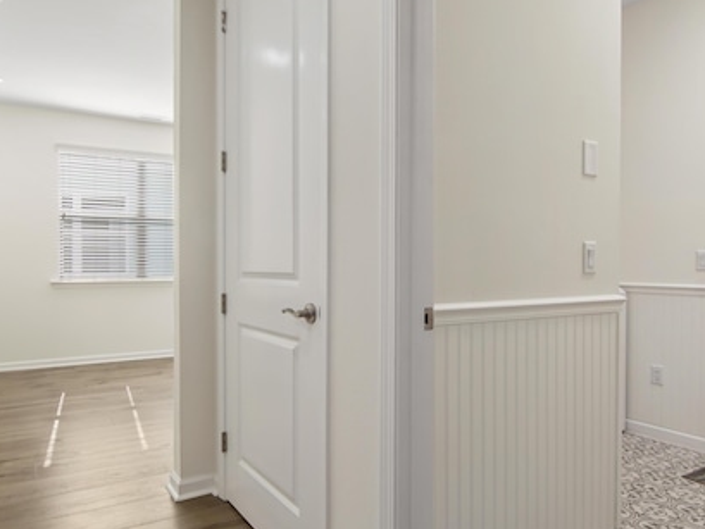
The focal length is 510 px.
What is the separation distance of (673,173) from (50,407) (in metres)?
4.39

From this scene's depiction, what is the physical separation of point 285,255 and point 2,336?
13.8ft

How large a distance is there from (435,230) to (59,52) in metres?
3.37

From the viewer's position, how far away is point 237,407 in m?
2.10

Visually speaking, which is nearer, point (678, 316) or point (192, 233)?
point (192, 233)

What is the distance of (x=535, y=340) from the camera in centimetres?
168

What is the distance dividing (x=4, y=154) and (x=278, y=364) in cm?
432

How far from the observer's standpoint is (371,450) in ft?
4.42

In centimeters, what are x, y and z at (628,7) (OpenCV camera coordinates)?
(174, -164, 347)

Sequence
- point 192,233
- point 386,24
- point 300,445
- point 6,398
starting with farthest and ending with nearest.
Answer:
point 6,398, point 192,233, point 300,445, point 386,24

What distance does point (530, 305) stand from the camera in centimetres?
165

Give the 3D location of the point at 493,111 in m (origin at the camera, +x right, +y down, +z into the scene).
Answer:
(0.41, -0.46, 1.57)

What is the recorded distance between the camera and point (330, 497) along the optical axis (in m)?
1.50

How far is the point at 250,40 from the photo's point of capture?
6.46 feet

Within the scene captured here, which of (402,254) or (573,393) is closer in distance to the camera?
(402,254)

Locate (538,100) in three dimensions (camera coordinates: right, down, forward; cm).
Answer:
(58, -52, 169)

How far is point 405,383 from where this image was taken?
1.30 meters

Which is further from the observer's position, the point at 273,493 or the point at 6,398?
the point at 6,398

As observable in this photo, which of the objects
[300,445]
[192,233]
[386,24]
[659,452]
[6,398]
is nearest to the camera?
[386,24]

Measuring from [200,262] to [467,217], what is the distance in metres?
1.26

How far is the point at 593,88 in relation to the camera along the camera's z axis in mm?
1862

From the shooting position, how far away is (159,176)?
5.45 metres

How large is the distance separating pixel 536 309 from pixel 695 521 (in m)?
1.34
